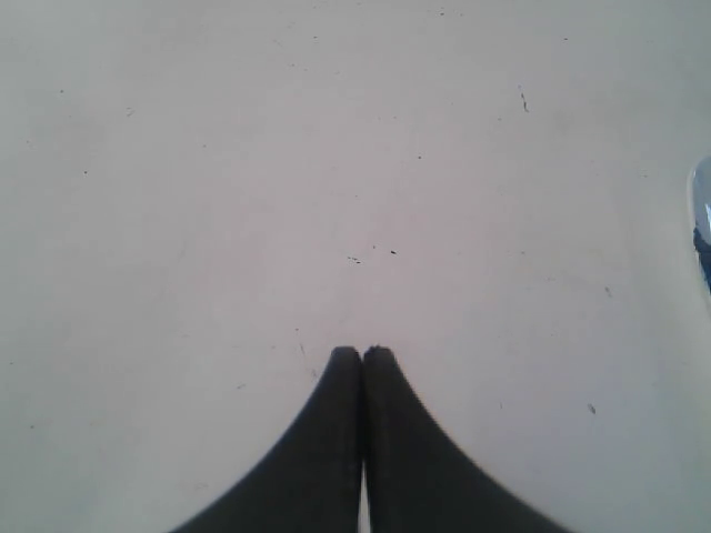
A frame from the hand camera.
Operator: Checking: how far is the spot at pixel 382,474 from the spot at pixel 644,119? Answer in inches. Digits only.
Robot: 16.5
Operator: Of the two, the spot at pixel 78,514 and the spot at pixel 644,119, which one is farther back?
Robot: spot at pixel 644,119
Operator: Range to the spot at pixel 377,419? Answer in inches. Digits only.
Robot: 3.4
